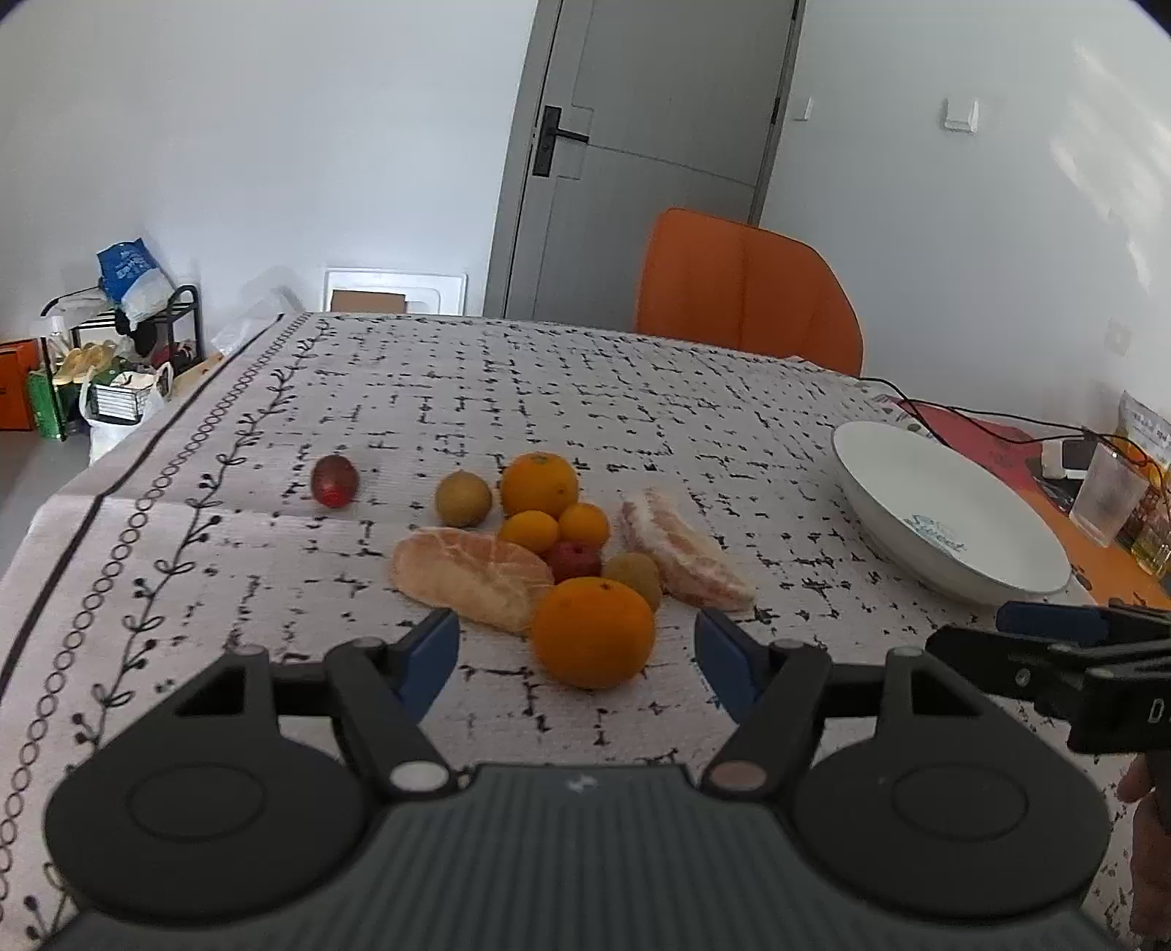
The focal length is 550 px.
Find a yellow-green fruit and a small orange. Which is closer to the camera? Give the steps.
Yellow-green fruit: at (636, 569), depth ≈ 21.7 cm
Small orange: at (591, 632), depth ≈ 17.8 cm
Comparison: 17.8 < 21.7
Answer: small orange
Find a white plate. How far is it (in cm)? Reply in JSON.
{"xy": [941, 513], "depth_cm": 35.1}
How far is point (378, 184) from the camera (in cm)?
139.9
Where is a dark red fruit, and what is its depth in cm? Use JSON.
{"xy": [335, 477], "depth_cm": 23.4}
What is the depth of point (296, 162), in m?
1.287
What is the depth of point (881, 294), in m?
1.156
